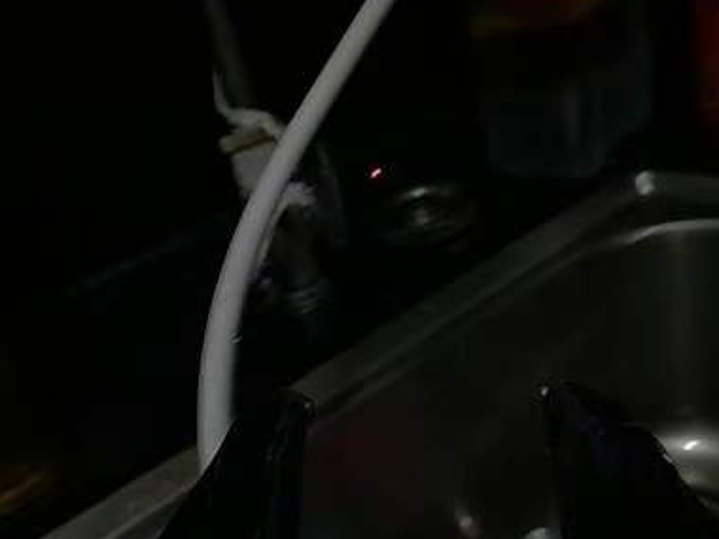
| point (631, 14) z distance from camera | 529 millimetres |
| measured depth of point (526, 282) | 485 millimetres |
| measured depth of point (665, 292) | 513 millimetres |
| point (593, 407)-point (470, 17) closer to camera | point (593, 407) |
